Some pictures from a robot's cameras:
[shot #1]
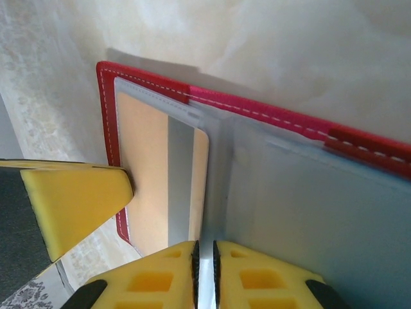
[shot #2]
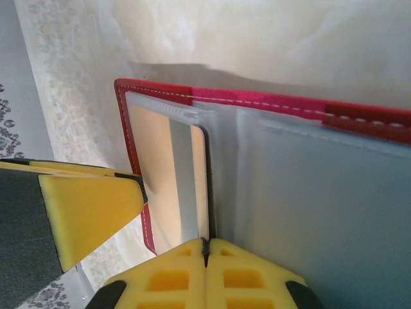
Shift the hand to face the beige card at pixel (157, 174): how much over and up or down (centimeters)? 2.4 cm to the left and 1.1 cm up, roughly.
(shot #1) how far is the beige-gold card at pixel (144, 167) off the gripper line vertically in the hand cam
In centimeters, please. Nudge it 2.2 cm up.
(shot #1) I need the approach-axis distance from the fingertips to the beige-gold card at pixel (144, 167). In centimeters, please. I'd say 2.6 cm.
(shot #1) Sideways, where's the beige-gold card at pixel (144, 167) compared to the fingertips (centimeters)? Probably 2.6 cm to the left.
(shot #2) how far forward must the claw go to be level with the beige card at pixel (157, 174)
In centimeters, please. About 3.8 cm, forward only.
